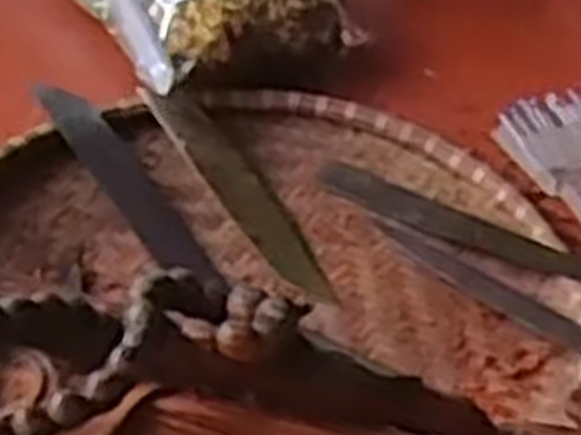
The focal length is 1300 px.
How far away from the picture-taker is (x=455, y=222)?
0.723 m

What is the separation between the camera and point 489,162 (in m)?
0.787

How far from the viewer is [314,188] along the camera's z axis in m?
0.747

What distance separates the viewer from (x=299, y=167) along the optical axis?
2.495 ft

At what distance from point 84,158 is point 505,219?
0.782ft

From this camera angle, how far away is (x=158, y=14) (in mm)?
772

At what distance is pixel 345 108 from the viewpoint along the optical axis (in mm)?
774

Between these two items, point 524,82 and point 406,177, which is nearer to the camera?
point 406,177

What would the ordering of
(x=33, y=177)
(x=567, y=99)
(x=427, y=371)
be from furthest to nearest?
(x=567, y=99)
(x=33, y=177)
(x=427, y=371)

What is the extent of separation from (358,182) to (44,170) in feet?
0.586

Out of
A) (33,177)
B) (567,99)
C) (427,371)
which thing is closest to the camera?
(427,371)

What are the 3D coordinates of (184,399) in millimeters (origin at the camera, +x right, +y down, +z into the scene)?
(-28, 49, 350)

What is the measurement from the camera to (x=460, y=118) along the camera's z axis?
822mm

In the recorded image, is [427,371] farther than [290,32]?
No

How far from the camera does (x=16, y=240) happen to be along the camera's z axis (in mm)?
699

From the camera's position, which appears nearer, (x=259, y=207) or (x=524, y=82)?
(x=259, y=207)

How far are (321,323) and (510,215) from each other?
0.439 ft

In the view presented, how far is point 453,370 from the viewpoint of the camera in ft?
2.156

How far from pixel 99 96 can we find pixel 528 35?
29.2 centimetres

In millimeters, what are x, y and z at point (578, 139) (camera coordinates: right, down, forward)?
(172, -47, 787)

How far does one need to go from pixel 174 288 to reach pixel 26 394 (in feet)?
0.165

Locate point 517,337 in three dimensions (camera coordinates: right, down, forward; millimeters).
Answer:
(115, 61, 668)

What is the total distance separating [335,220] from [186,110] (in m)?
0.113
